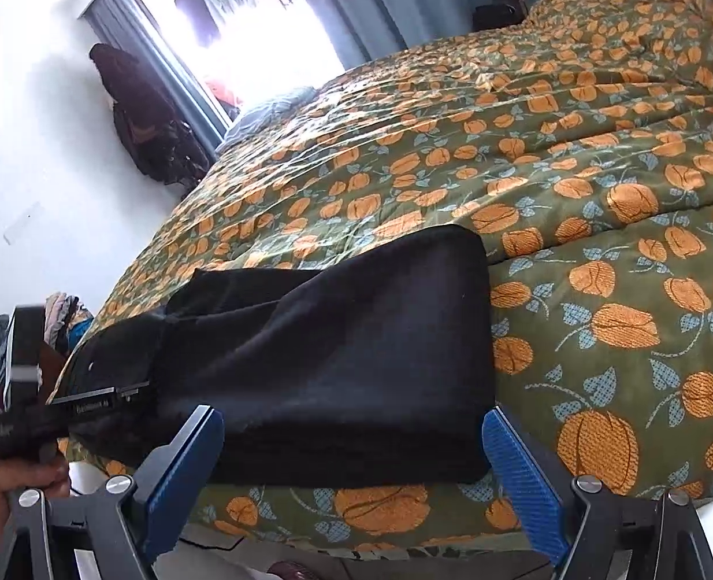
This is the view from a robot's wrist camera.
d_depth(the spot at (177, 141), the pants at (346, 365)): 2.0 m
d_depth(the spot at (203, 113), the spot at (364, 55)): 0.4 m
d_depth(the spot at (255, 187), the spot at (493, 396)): 0.5 m
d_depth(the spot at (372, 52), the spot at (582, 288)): 1.9 m
